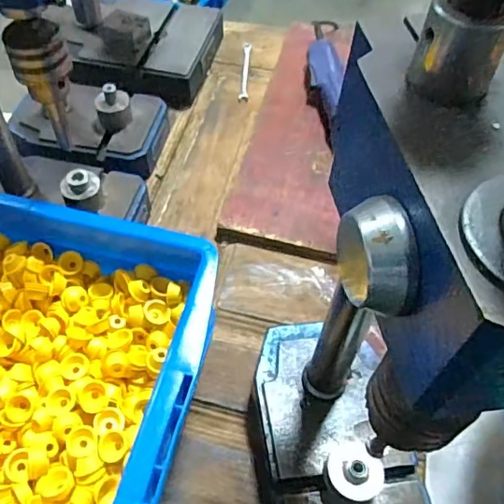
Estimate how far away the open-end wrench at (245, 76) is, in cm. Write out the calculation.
Edges: (247, 42), (243, 102)
True span across the line of sight ≈ 9.1 cm
Span in the image = √((247 - 243)² + (102 - 42)²) = 60 px
Focal length ≈ 530 px
Distance = focal length · true span / span in the image = 530 · 9.1 / 60 = 80.4 cm
